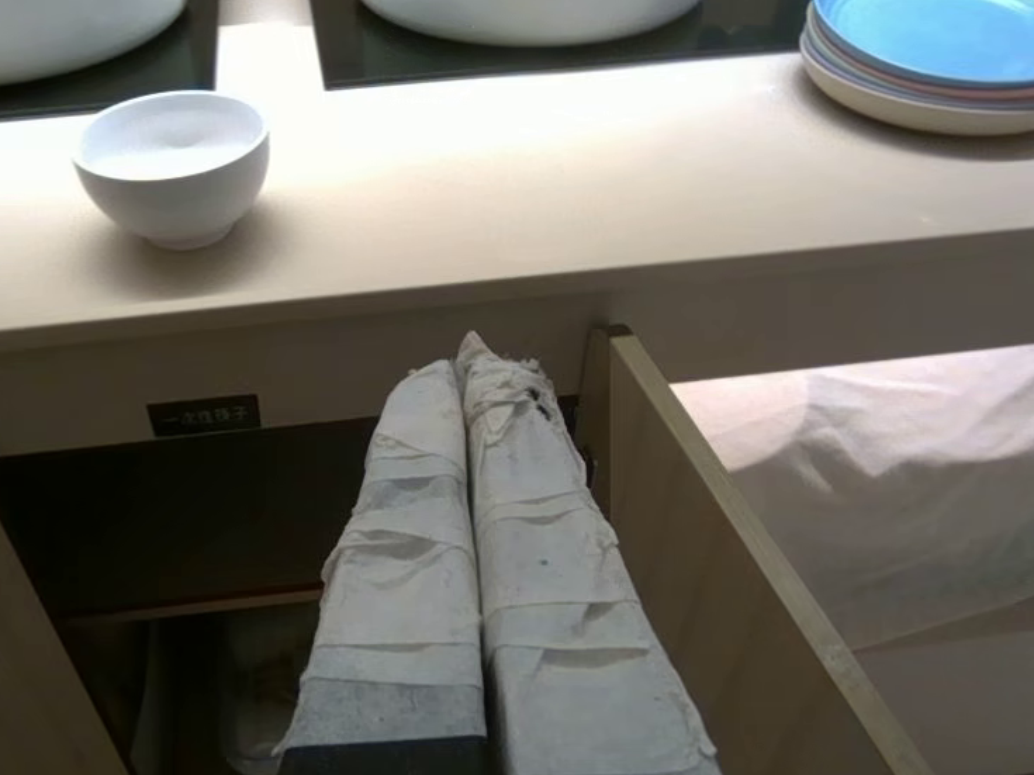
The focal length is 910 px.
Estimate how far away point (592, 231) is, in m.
0.553
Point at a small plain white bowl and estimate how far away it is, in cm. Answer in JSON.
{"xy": [175, 151], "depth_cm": 57.4}
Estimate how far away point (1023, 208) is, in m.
0.556
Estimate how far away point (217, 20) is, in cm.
81.6
